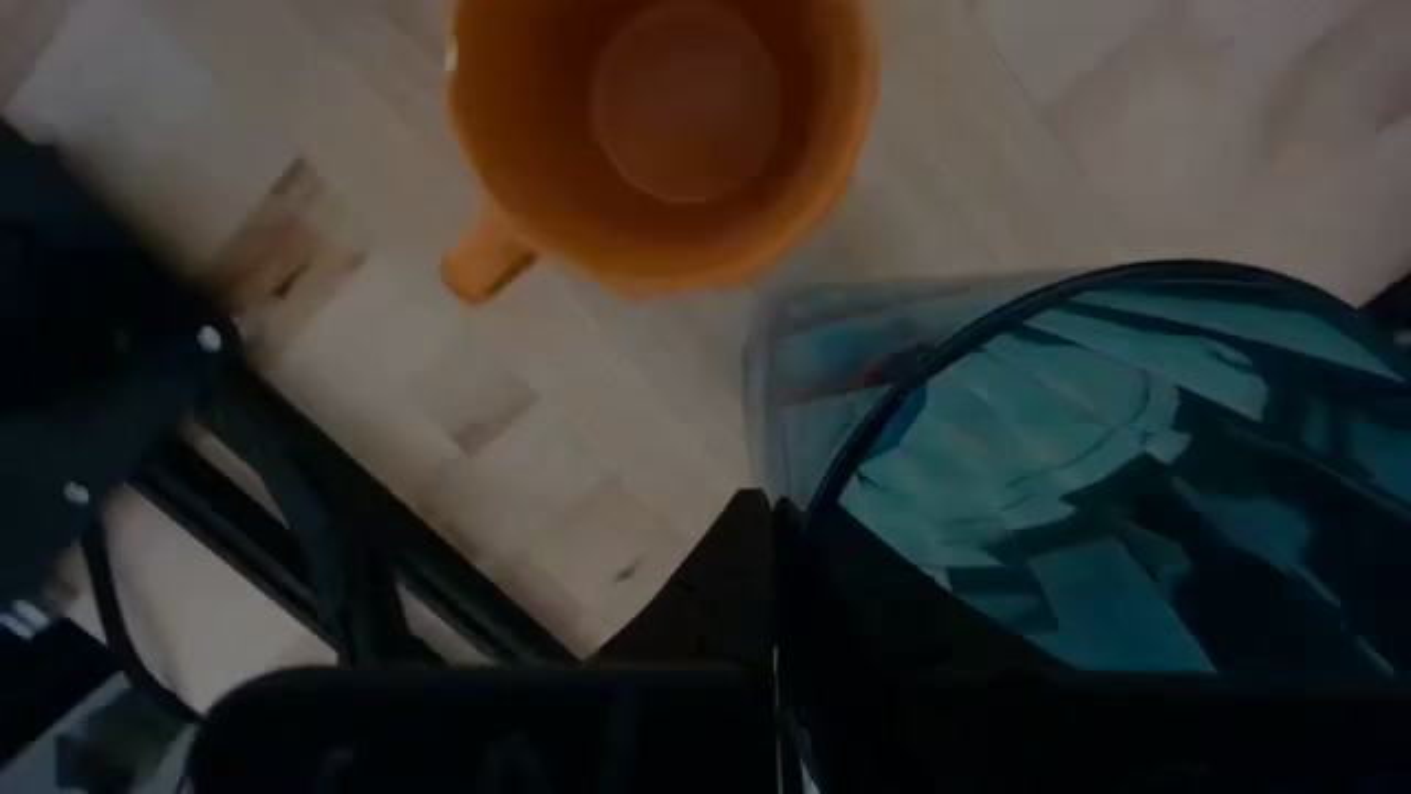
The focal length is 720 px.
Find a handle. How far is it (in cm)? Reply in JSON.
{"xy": [492, 254], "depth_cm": 17.2}
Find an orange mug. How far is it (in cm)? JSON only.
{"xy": [658, 117], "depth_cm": 23.0}
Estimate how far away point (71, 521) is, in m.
0.322
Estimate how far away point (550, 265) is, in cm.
26.1
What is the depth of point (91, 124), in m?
0.284
